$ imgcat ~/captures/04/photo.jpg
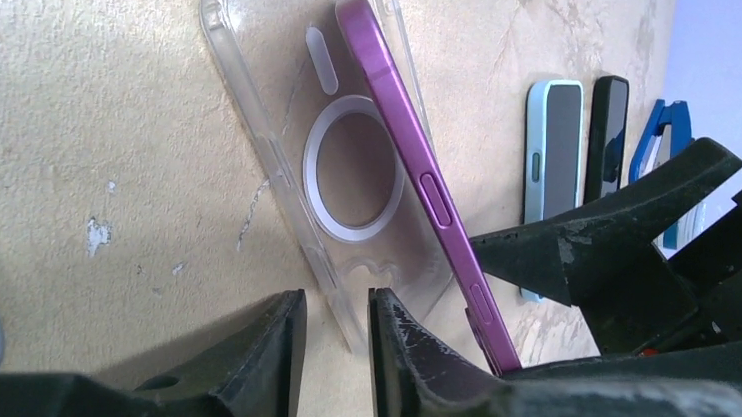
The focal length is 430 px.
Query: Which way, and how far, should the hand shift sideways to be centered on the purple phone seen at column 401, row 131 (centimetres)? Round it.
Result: About 2 centimeters to the right.
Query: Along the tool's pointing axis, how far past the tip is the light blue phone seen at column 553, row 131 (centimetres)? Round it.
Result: 15 centimeters or so.
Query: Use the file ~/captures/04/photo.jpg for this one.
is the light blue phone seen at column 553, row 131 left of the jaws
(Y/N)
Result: N
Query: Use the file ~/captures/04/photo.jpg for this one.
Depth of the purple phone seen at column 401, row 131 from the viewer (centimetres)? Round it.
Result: Depth: 11 centimeters.
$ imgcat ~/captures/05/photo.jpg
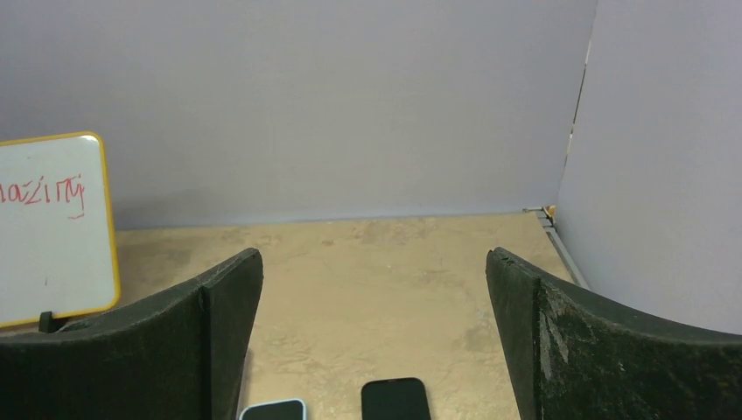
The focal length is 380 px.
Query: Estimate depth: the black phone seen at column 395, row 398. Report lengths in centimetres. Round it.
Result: 43 centimeters or so.
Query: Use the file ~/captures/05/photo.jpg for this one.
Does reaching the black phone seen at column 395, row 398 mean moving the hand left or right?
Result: Easy: right.
